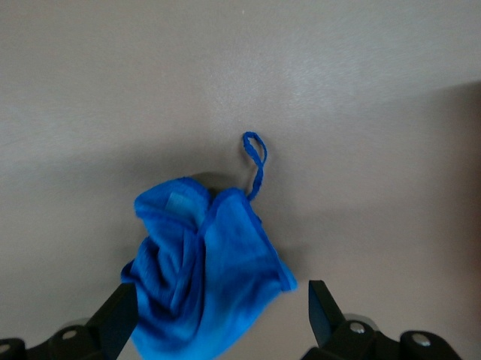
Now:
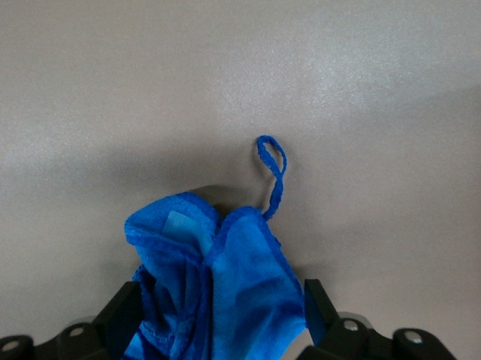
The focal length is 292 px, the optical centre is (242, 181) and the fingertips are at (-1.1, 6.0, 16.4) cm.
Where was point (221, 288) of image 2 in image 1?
[212, 252]
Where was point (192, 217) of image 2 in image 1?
[189, 197]
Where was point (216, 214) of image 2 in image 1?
[208, 194]
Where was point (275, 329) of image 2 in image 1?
[256, 291]
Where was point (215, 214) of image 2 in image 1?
[207, 194]
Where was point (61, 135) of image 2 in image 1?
[79, 129]
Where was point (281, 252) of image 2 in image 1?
[262, 228]
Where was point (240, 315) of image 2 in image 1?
[227, 276]
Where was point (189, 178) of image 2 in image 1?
[186, 166]
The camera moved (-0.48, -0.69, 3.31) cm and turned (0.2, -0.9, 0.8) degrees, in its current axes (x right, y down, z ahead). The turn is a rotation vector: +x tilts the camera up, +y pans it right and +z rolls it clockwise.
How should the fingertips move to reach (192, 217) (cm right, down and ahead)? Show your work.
In image 1: (189, 197)
Lens distortion: small
Corrected for the turn = (189, 197) rotated by (-0.2, 0.9, -0.8) degrees = (194, 199)
Parallax in y = 199 - 217 = -18 px
Pixels from centre = 199 - 181 = 18 px
Depth = (focal length · move down - pixels from centre · move ahead) / parallax = (292 · (-0.69) - 18 · 3.31) / (-18) = (-201.48 - 59.58) / (-18) = -261.06 / (-18) = 14.5 cm
Right of the camera = (x - centre x) · depth / focal length = (192 - 242) · 14.5 / 292 = -2.5 cm
Down from the camera = (y - centre y) · depth / focal length = (217 - 181) · 14.5 / 292 = 1.8 cm
Offset = (right, down, depth) - fingertips = (-2.5, 1.8, 14.5) - (-1.1, 6.0, 16.4) = (-1.4, -4.2, -1.9) cm
If I closed now, would that point be between the fingertips? no
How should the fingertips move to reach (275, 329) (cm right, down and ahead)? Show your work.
In image 1: (256, 291)
Lens distortion: small
Corrected for the turn = (256, 291) rotated by (-0.2, 0.9, -0.8) degrees = (262, 292)
Parallax in y = 292 - 329 = -37 px
Pixels from centre = 292 - 181 = 111 px
Depth = (focal length · move down - pixels from centre · move ahead) / parallax = (292 · (-0.69) - 111 · 3.31) / (-37) = (-201.48 - 367.41) / (-37) = -568.89 / (-37) = 15.4 cm
Right of the camera = (x - centre x) · depth / focal length = (275 - 242) · 15.4 / 292 = 1.7 cm
Down from the camera = (y - centre y) · depth / focal length = (329 - 181) · 15.4 / 292 = 7.8 cm
Offset = (right, down, depth) - fingertips = (1.7, 7.8, 15.4) - (-1.1, 6.0, 16.4) = (2.8, 1.8, -1.0) cm
If I closed now, would that point be between the fingertips? no
